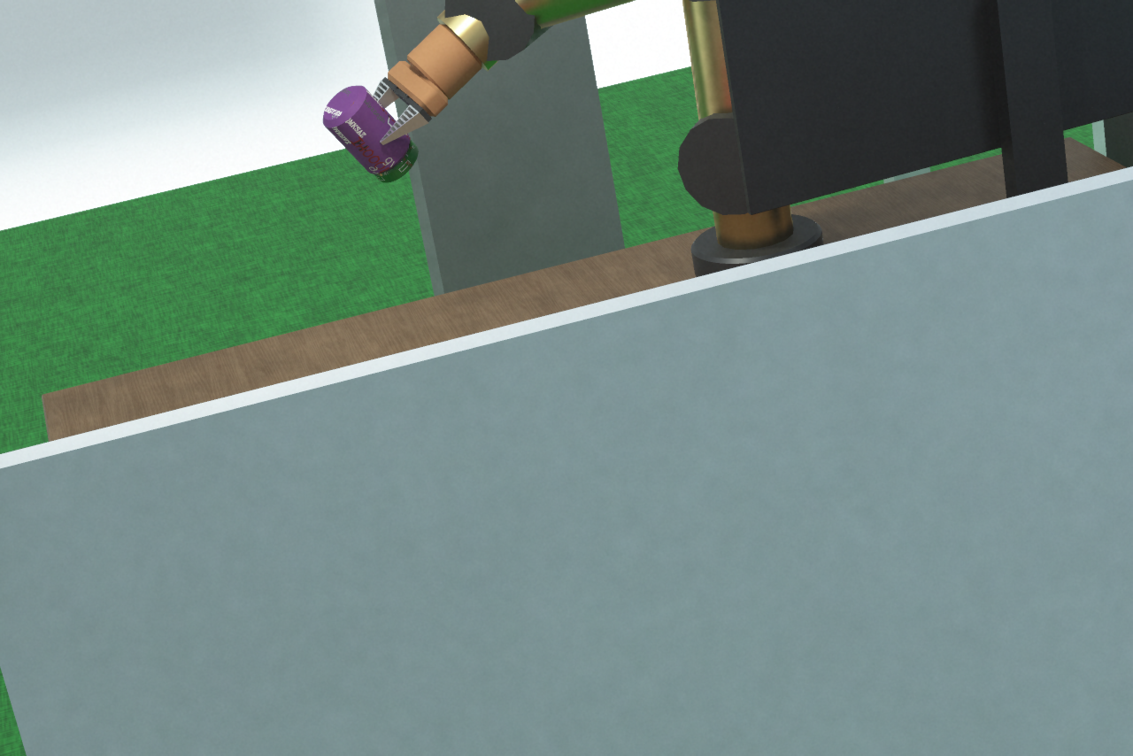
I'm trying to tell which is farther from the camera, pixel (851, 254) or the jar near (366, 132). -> jar near (366, 132)
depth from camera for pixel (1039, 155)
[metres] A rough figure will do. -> 2.3
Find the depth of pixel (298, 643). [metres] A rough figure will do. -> 1.3
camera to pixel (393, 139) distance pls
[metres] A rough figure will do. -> 2.6
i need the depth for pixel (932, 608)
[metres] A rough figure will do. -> 1.4
